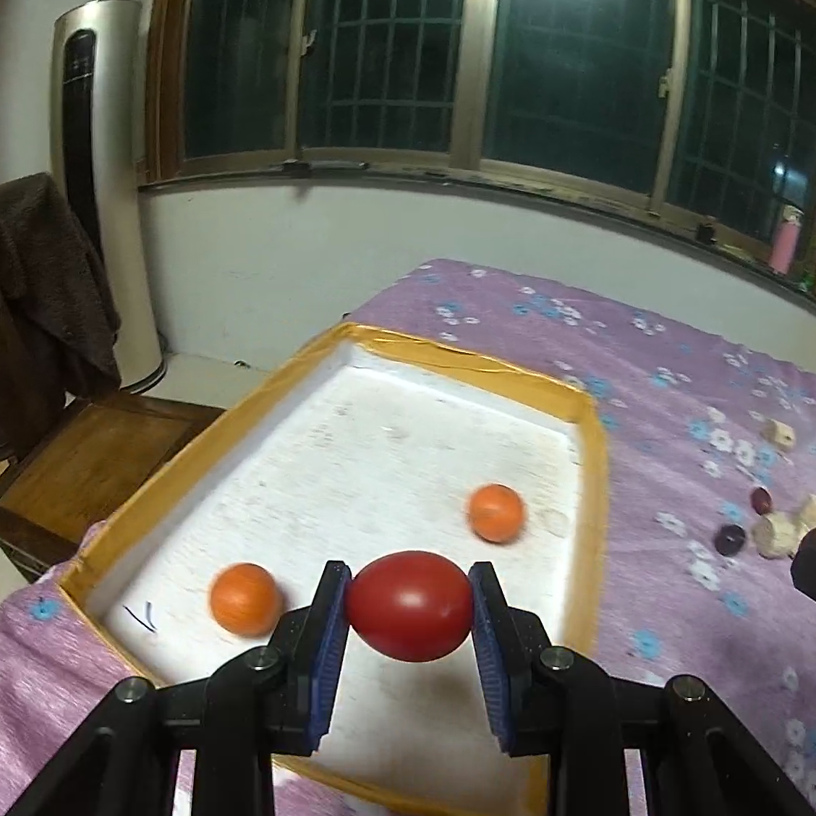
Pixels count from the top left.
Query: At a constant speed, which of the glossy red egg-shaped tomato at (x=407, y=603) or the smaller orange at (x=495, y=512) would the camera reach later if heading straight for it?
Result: The smaller orange
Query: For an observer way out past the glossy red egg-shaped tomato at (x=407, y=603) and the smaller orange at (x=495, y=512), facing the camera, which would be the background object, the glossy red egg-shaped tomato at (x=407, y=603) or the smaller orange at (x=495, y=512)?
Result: The glossy red egg-shaped tomato
